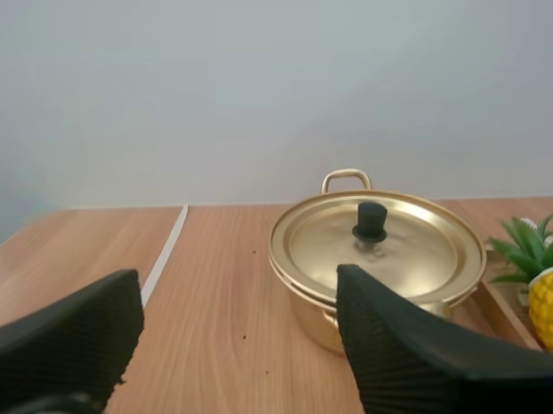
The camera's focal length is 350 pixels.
Find the round golden metal pot and give the pixel. Answer 'not visible' if you can't see it.
(311, 319)
Point to the small black knob. Answer 'not visible' if you can't see it.
(370, 221)
the surface at (409, 94) or the surface at (166, 280) nearer to camera
The surface at (166, 280)
Please verify whether the lens is less than 31 inches from the surface at (195, 283).
Yes
